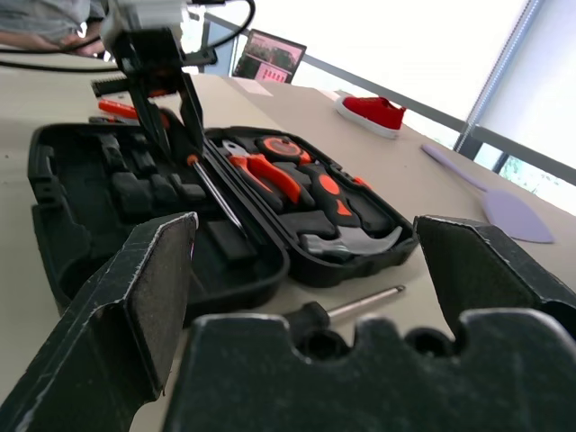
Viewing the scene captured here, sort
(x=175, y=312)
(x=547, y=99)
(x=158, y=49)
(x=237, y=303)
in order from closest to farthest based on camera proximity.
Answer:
1. (x=175, y=312)
2. (x=237, y=303)
3. (x=158, y=49)
4. (x=547, y=99)

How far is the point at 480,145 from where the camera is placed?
2.896 ft

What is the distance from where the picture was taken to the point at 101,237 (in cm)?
23.0

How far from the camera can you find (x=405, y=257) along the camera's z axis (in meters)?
0.30

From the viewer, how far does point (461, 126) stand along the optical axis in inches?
34.23

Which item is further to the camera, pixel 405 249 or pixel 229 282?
pixel 405 249

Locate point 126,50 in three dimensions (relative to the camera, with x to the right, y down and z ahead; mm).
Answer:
(-129, -132, 289)

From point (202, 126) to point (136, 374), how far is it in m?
0.28

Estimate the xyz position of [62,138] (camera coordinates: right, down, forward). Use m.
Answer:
(-0.202, -0.067, 0.320)

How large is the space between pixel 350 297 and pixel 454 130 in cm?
77.6

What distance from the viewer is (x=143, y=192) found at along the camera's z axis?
0.27 metres

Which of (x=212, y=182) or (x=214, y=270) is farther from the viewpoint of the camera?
(x=212, y=182)

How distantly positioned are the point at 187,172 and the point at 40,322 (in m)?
0.17

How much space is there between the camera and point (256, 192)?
1.035 feet

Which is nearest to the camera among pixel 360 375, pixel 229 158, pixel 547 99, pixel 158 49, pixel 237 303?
pixel 360 375

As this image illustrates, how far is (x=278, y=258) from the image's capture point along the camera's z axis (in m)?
0.24

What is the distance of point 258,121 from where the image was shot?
57.9cm

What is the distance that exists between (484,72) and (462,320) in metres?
0.95

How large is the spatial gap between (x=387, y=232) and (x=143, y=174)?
0.23m

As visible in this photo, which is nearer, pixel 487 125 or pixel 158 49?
pixel 158 49

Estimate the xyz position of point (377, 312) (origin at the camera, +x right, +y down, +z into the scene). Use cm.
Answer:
(6.8, 7.3, 25.8)

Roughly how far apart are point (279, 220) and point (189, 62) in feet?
0.54

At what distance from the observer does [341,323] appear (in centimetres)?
23.9
